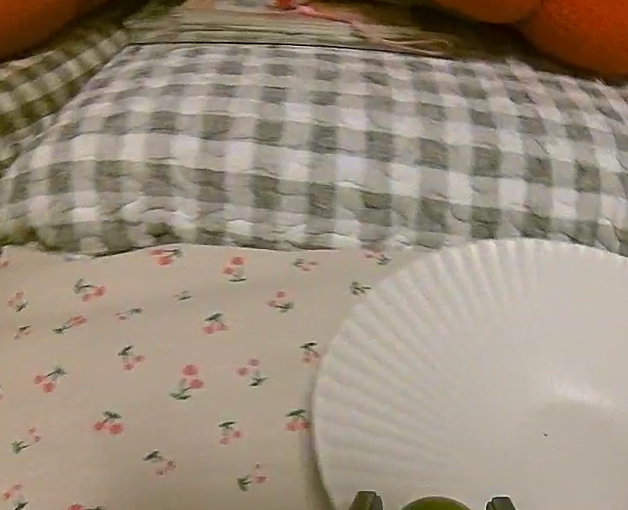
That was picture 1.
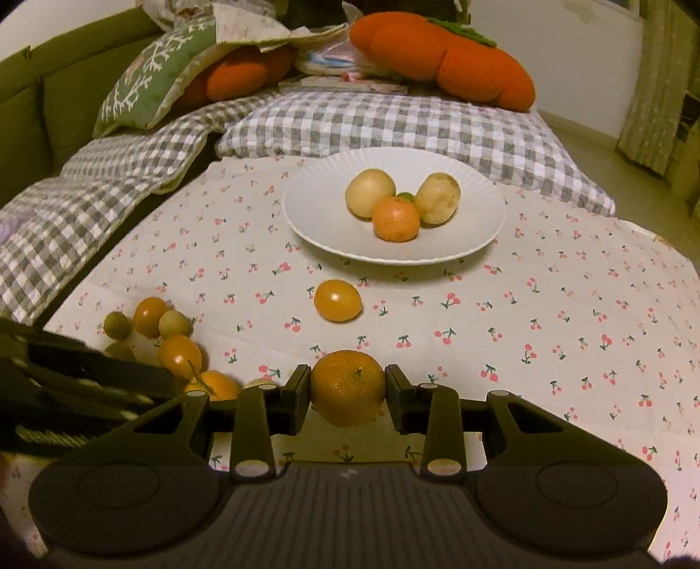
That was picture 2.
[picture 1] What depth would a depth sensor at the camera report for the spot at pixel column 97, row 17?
55.2 centimetres
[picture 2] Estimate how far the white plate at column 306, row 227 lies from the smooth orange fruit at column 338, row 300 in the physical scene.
7.8 centimetres
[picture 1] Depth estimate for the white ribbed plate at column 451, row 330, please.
26.1 centimetres
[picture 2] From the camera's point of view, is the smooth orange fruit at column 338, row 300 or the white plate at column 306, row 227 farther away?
the white plate
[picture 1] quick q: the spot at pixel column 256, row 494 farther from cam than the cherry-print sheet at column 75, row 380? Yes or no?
no
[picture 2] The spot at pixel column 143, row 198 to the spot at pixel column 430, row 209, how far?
36.4 centimetres
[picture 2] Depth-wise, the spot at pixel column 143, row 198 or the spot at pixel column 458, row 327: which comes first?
the spot at pixel column 458, row 327
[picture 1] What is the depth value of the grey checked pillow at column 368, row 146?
33.8 centimetres
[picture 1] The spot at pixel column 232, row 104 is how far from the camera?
35.0 centimetres
